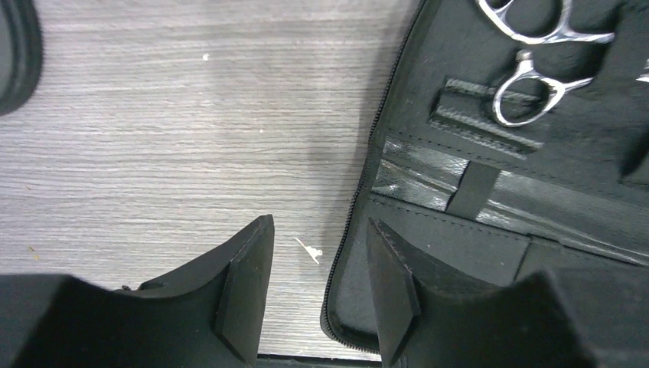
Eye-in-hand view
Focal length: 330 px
Operator question: is the scissors on the right of the gripper? Answer yes or no.
Answer: Yes
How far are the pincers' tips from the black case near [516, 201]? [mm]
Answer: Approximately 116 millimetres
tcp to the scissors along the approach axis, how far
[mm]
Answer: Approximately 56 millimetres
